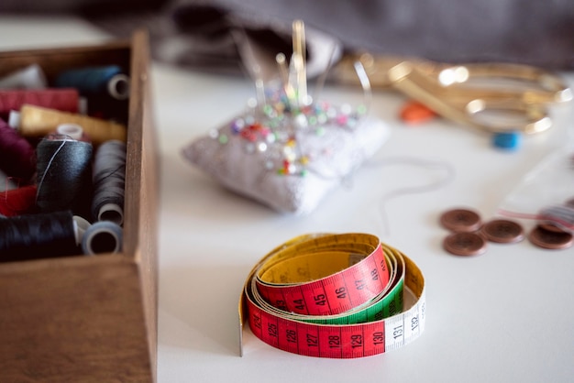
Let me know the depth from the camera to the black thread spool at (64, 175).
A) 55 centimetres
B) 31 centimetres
A) 55 centimetres

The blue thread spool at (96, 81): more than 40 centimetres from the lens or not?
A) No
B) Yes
B) Yes

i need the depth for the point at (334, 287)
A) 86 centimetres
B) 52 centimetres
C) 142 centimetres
B) 52 centimetres

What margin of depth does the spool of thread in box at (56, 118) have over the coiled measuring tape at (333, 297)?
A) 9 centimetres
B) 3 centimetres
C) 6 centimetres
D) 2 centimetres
A) 9 centimetres

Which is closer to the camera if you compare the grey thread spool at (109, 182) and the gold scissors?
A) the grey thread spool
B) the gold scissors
A) the grey thread spool

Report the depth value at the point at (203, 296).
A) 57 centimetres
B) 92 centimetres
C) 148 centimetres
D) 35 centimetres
A) 57 centimetres

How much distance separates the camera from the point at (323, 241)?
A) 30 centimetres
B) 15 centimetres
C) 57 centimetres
C) 57 centimetres

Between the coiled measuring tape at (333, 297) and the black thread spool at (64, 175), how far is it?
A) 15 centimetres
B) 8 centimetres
A) 15 centimetres

